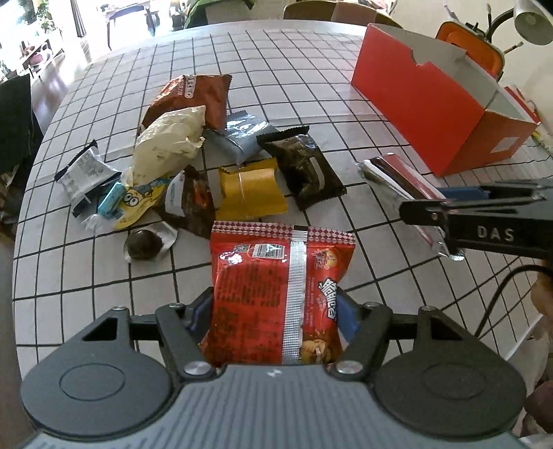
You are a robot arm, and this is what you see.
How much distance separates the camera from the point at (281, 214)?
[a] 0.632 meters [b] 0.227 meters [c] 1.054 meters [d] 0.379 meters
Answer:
b
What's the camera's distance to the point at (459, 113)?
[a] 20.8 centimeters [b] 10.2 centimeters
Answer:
a
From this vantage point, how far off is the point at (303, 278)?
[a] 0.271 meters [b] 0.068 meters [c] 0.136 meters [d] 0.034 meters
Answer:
c
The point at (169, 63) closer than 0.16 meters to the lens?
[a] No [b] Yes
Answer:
a
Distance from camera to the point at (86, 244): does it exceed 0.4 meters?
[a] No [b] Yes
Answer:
a
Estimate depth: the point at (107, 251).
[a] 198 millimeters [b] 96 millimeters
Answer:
a
